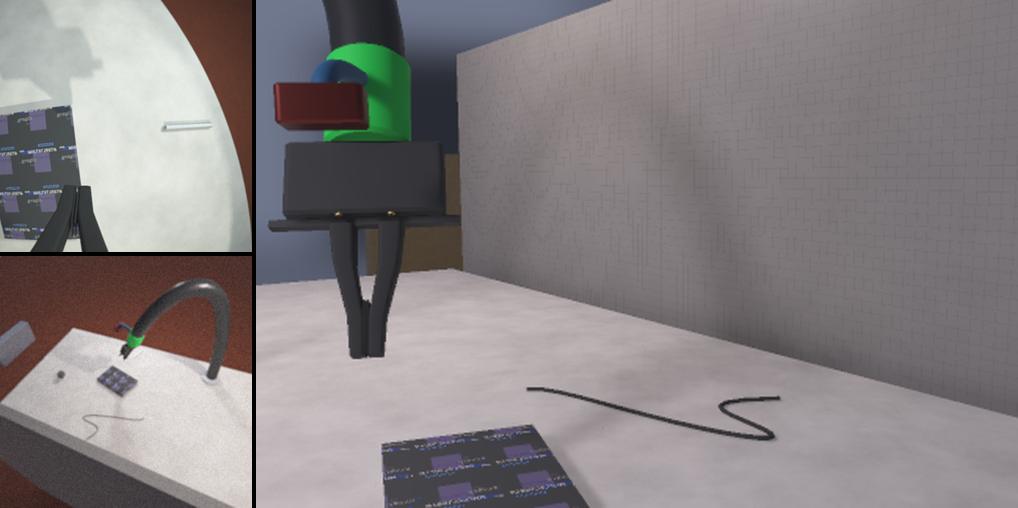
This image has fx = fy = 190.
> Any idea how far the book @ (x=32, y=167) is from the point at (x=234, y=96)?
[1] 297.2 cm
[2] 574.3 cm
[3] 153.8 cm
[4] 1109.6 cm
3
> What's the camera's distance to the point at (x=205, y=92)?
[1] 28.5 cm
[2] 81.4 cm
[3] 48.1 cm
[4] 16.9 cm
1
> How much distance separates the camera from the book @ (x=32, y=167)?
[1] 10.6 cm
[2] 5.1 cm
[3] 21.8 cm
3
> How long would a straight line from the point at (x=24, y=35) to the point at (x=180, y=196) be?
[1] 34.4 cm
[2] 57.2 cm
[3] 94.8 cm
1
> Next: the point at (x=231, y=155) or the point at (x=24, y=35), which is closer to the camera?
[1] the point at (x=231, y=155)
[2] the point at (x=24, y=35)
2
